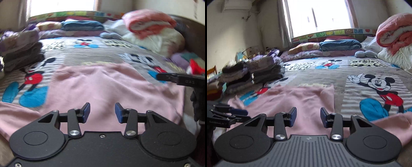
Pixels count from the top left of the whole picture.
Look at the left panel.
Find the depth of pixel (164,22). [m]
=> about 0.72m
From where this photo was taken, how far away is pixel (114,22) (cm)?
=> about 139cm
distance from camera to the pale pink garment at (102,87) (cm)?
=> about 26cm
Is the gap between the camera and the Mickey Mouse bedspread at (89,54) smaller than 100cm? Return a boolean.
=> true
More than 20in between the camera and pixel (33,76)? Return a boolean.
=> false
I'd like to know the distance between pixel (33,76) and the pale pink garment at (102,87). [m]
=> about 0.27m
